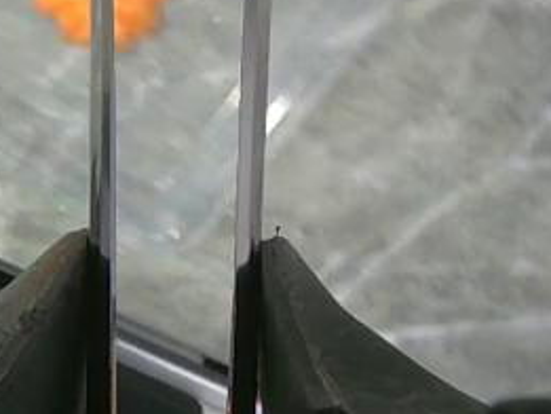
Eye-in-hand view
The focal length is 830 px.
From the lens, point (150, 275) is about 33.6 cm away.
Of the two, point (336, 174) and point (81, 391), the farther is point (336, 174).
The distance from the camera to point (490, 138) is 31.2 cm.
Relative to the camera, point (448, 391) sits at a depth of 8.3 cm.
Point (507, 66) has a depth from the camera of 30.0 cm.
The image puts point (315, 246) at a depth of 33.1 cm.
